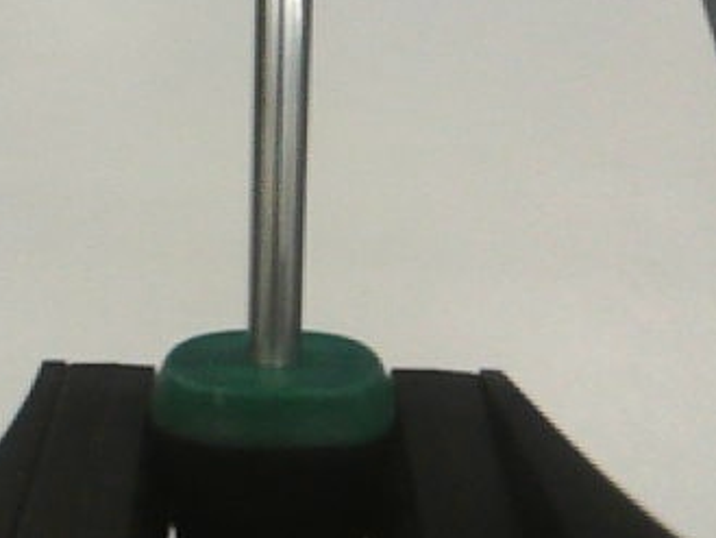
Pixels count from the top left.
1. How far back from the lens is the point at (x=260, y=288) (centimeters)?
11.7 centimeters
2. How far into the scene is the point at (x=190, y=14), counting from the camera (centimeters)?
71.4 centimeters
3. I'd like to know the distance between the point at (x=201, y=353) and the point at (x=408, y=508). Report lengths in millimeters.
31 millimeters
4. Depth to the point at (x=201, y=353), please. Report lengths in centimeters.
11.7 centimeters
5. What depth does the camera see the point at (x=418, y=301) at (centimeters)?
57.6 centimeters
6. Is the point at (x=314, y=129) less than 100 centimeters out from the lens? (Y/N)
Y
